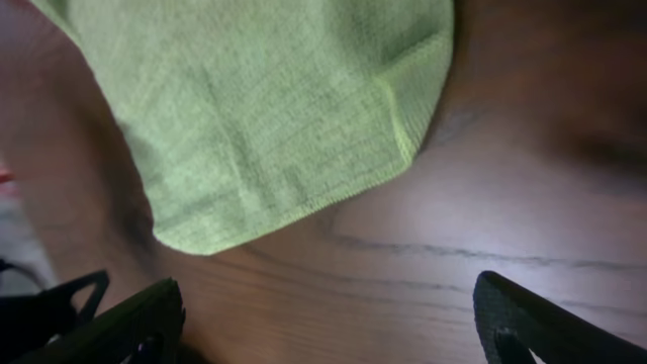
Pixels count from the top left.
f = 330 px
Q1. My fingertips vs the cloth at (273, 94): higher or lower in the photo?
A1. Lower.

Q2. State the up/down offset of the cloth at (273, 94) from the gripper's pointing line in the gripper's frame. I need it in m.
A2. Up: 0.039 meters.

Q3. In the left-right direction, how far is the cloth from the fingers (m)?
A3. Left: 0.027 meters.

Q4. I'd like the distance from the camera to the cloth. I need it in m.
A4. About 0.183 meters.

